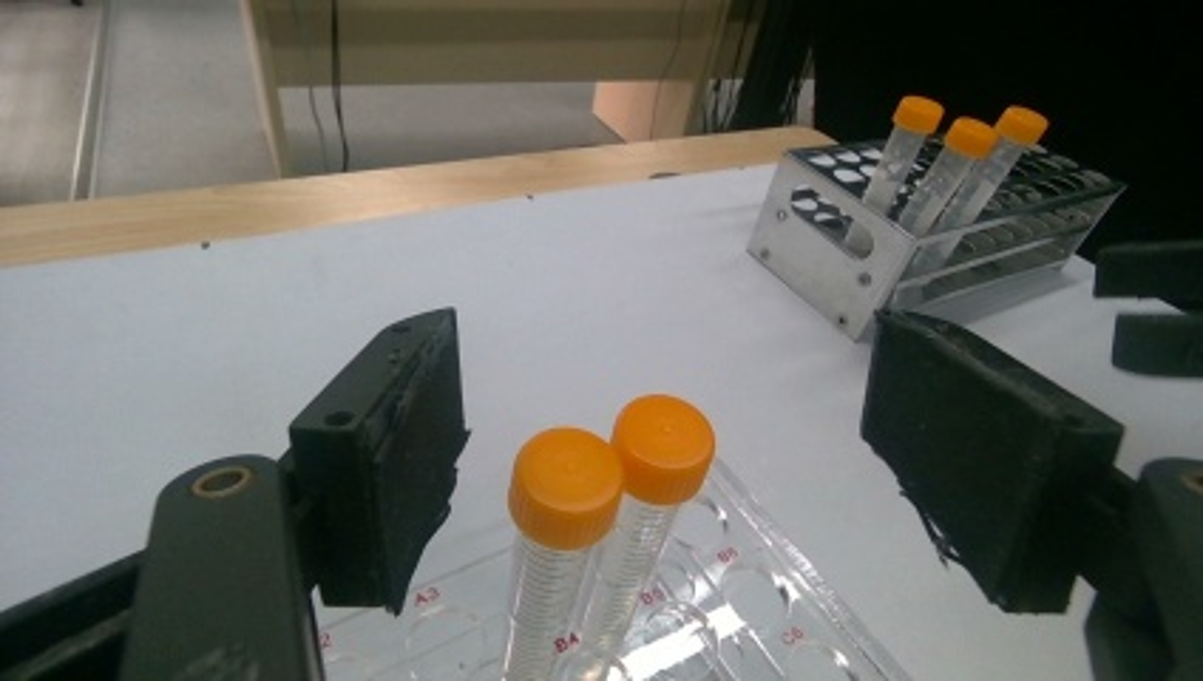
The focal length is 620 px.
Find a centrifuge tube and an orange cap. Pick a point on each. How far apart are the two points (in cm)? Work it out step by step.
Centrifuge tube: pixel (566, 483), depth ~ 11.1 cm
Orange cap: pixel (662, 441), depth ~ 12.2 cm
Difference across the image ~ 1.9 cm
Depth difference = 12.2 - 11.1 = 1.1 cm
Straight-line distance = sqrt(difference across the image**2 + depth difference**2) = sqrt(1.9**2 + 1.1**2) = 2.2 cm
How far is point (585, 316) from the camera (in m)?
0.344
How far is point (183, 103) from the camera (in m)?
1.944
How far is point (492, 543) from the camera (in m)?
0.232
